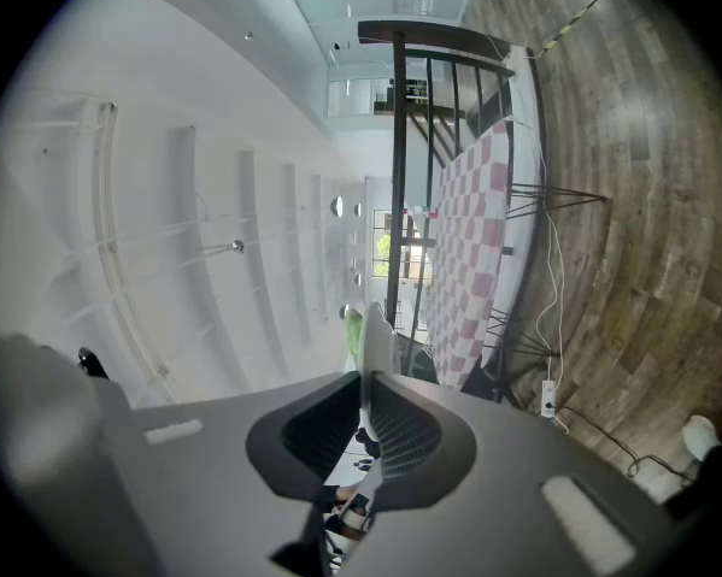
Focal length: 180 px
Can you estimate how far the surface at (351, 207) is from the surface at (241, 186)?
457 centimeters
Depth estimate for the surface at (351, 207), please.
701 centimeters
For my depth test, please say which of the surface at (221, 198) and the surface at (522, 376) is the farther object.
The surface at (221, 198)
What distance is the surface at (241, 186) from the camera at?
310 centimeters
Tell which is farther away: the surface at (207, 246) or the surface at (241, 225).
The surface at (241, 225)
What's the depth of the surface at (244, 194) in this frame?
322 centimeters
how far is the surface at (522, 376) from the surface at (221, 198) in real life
461 centimeters
